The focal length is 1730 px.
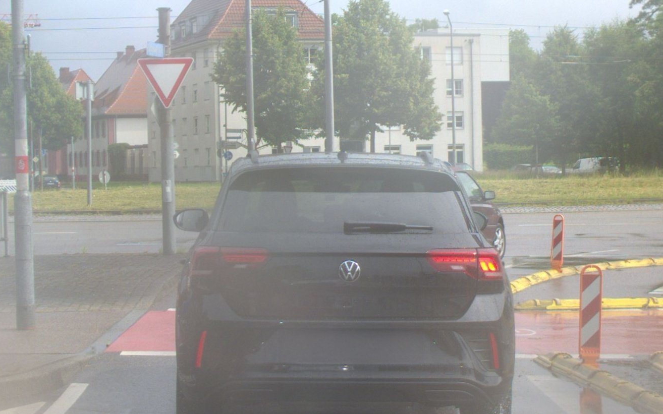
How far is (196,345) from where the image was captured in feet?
27.6

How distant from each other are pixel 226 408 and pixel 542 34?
4091mm

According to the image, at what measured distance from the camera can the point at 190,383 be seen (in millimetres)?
8423

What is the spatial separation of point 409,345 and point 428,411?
36 cm

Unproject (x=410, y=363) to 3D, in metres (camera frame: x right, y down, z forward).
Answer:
(0.39, 0.76, 8.50)

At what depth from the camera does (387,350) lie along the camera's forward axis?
27.6 feet

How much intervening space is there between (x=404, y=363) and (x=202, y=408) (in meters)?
1.01

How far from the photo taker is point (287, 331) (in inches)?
333

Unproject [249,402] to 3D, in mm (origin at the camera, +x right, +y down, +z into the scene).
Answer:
(-396, 938, 8344)

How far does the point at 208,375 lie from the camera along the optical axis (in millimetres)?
8453

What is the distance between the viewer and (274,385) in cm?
835

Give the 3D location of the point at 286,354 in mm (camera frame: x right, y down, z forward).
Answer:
(-217, 710, 8372)

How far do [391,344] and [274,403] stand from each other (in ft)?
2.08

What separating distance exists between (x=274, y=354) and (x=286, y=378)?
0.43 ft

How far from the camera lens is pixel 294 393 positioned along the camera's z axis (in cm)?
832

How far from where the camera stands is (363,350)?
8461 mm

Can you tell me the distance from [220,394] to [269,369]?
27 centimetres

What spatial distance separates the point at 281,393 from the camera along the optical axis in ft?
27.3
